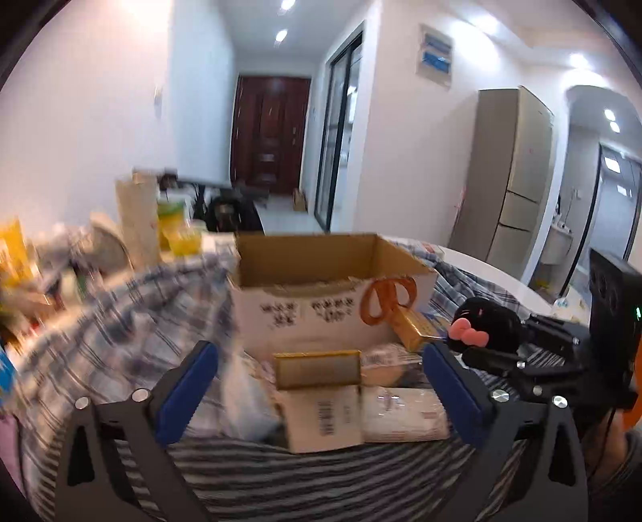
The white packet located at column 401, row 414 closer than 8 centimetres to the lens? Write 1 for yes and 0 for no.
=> 0
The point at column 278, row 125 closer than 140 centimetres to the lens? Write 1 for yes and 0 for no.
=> 0
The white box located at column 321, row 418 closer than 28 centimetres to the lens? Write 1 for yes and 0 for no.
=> 1
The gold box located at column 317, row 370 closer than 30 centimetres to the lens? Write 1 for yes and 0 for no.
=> 1
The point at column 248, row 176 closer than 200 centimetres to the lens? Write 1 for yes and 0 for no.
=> 0
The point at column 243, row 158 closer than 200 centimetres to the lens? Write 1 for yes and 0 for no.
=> 0
